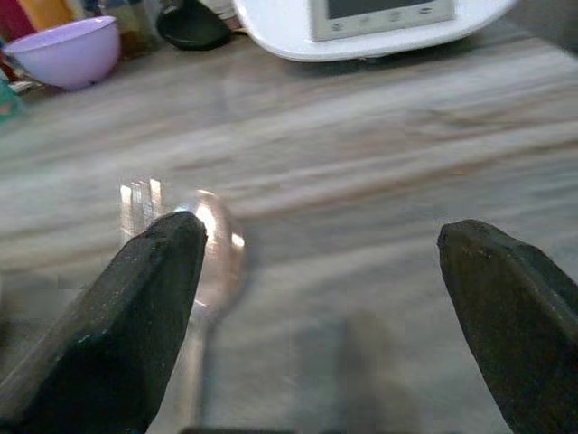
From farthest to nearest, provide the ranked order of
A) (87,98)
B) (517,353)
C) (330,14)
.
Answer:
(87,98)
(330,14)
(517,353)

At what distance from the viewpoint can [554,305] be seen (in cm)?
6.2

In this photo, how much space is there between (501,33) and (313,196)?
0.259 m

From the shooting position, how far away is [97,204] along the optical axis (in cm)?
22.4

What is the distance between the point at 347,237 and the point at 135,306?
115 millimetres

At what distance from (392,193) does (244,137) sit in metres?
0.119

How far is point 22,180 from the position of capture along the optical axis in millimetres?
273

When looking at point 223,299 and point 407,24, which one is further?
point 407,24

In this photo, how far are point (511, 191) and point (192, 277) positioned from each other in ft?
0.498

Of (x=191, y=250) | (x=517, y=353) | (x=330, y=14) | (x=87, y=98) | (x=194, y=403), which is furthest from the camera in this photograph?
(x=87, y=98)

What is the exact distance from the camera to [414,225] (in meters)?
0.163

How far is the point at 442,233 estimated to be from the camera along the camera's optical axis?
10.2cm

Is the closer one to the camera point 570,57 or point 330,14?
point 570,57

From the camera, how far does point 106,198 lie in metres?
0.229

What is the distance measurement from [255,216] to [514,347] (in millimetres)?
135

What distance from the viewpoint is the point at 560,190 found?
0.534ft

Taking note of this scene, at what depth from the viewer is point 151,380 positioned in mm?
68

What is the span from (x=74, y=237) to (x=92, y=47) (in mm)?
353

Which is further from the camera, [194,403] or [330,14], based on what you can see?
[330,14]

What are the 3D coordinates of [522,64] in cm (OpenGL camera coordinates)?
(17.2, 10.6, -26.5)

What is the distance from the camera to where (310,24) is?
1.015ft

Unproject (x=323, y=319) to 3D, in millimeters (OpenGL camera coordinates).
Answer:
(14, -41, -135)

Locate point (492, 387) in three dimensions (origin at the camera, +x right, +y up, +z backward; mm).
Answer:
(44, -38, -77)
